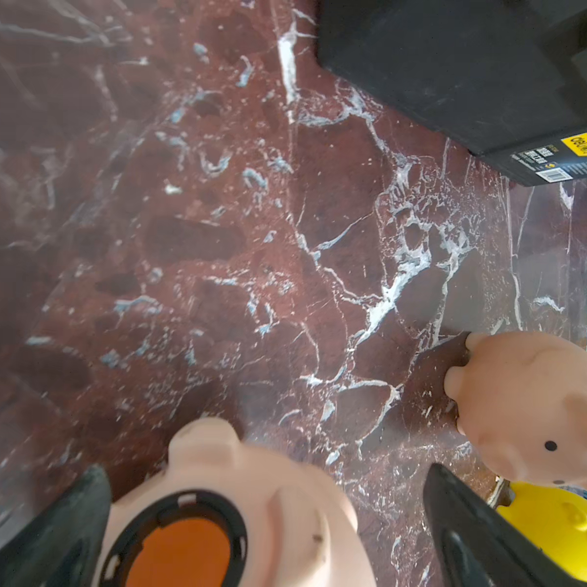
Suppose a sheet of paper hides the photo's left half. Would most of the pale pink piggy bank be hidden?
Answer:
no
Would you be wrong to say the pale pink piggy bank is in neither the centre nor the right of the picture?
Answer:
yes
